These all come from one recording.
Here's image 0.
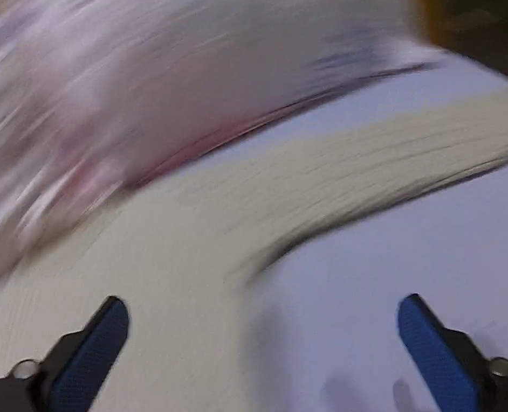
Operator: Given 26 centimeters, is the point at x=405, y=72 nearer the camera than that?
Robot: no
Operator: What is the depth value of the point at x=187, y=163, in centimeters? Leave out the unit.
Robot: 41.1
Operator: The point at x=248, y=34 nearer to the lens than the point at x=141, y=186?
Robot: yes
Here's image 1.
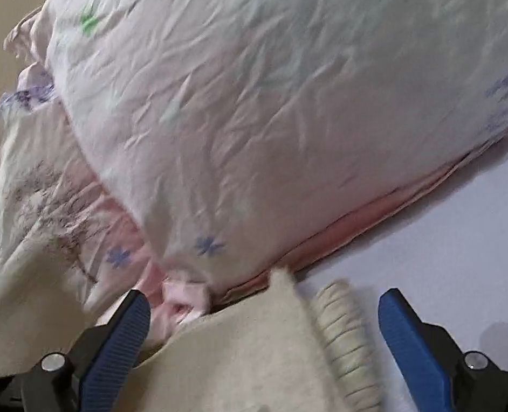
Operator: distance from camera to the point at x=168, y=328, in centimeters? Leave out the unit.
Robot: 31.3
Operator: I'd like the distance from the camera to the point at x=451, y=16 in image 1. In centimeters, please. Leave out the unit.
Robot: 14.3
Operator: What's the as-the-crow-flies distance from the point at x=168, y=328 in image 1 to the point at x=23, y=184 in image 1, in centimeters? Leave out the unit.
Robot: 21.6
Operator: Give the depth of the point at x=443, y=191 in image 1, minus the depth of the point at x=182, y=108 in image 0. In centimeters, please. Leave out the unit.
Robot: -13.8
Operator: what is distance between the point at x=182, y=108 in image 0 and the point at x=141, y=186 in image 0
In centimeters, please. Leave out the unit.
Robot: 12.2
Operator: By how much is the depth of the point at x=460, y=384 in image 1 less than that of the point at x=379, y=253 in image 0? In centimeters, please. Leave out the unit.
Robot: 14.9
